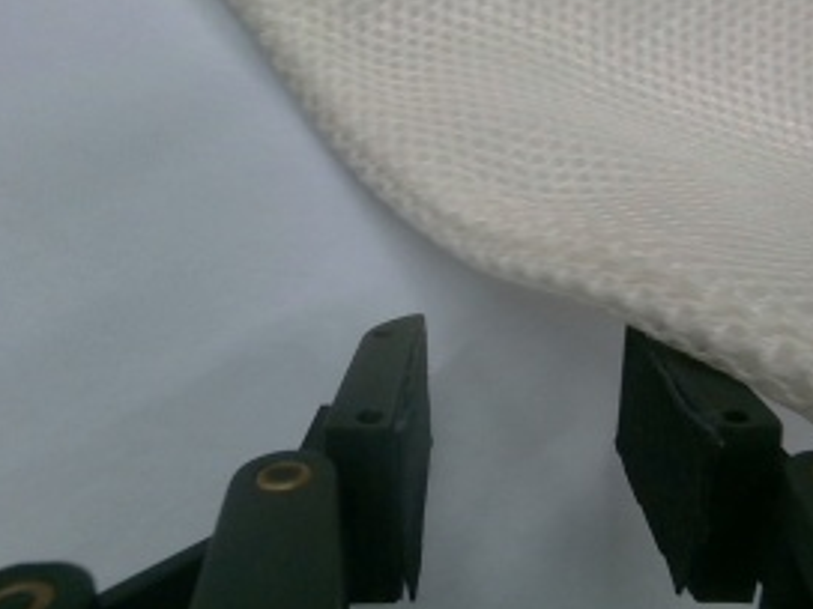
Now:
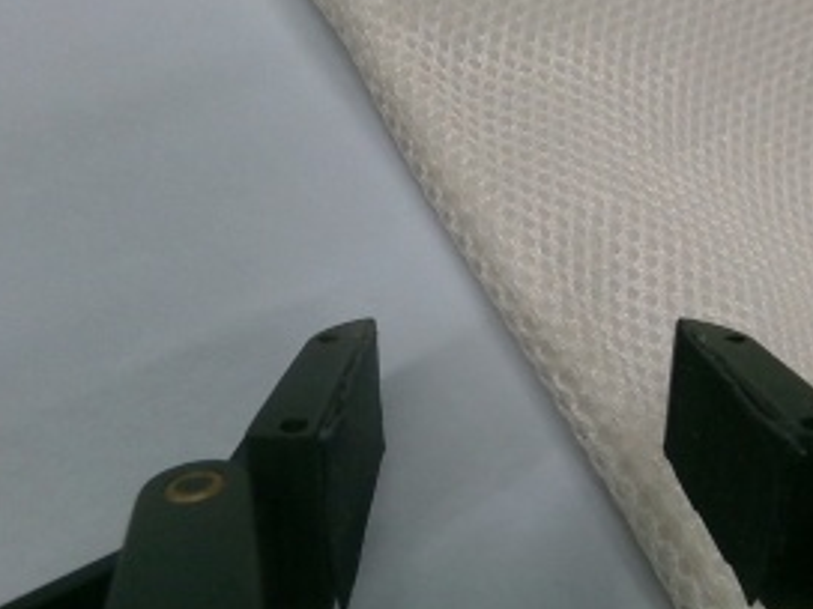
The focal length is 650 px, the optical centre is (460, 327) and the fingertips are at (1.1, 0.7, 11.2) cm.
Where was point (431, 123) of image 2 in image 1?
[339, 91]
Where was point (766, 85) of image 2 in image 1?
[685, 14]
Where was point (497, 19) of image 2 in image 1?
out of view
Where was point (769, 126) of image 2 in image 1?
[693, 56]
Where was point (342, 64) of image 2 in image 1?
[251, 46]
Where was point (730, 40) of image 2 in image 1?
out of view
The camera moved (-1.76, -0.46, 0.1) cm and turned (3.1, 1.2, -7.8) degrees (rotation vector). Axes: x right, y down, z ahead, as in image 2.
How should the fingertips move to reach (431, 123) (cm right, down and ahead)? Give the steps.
Same point in image 1: (339, 91)
Lens distortion: small
Without the rotation = (339, 91) rotated by (-3.1, -1.2, 7.8) degrees = (358, 114)
Disparity in x = 358 - 431 = -73 px
Pixels from centre = 358 - 460 = -102 px
Depth = (focal length * move right - pixels from centre * move ahead) / disparity = (650 * (-1.76) - (-102) * 0.1) / (-73) = (-1144 - (-10.2)) / (-73) = -1133.8 / (-73) = 15.5 cm
Right of the camera = (x - centre x) * depth / focal length = (431 - 460) * 15.5 / 650 = -0.7 cm
Down from the camera = (y - centre y) * depth / focal length = (123 - 327) * 15.5 / 650 = -4.9 cm
Offset = (right, down, depth) - fingertips = (-0.7, -4.9, 15.5) - (1.1, 0.7, 11.2) = (-1.8, -5.6, 4.3) cm
Between the fingers? no
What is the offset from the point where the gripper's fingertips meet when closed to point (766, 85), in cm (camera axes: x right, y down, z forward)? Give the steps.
Same point in image 1: (685, 14)
Lens distortion: small
Without the rotation = (685, 14) rotated by (-3.1, -1.2, 7.8) degrees = (702, 89)
Disparity in x = 702 - 766 = -64 px
Pixels from centre = 702 - 460 = 242 px
Depth = (focal length * move right - pixels from centre * move ahead) / disparity = (650 * (-1.76) - 242 * 0.1) / (-64) = (-1144 - 24.2) / (-64) = -1168.2 / (-64) = 18.3 cm
Right of the camera = (x - centre x) * depth / focal length = (766 - 460) * 18.3 / 650 = 8.6 cm
Down from the camera = (y - centre y) * depth / focal length = (85 - 327) * 18.3 / 650 = -6.8 cm
Offset = (right, down, depth) - fingertips = (8.6, -6.8, 18.3) - (1.1, 0.7, 11.2) = (7.5, -7.5, 7.1) cm
Between the fingers? no
